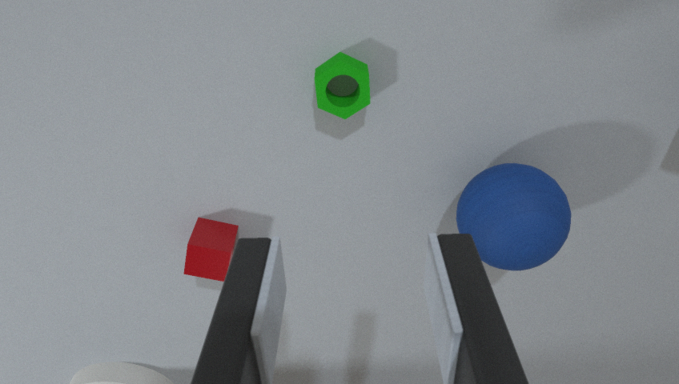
1. Measure the ball at pixel [514, 216] to the nut at pixel [347, 102], straight line.
A. 6 inches B. 4 inches C. 11 inches
B
2. Give me the depth of the nut at pixel [347, 102].
A. 9 inches B. 18 inches
A
3. What's the z-distance of the block at pixel [210, 249] from the camera?
A. 7 inches B. 10 inches C. 23 inches D. 15 inches
B
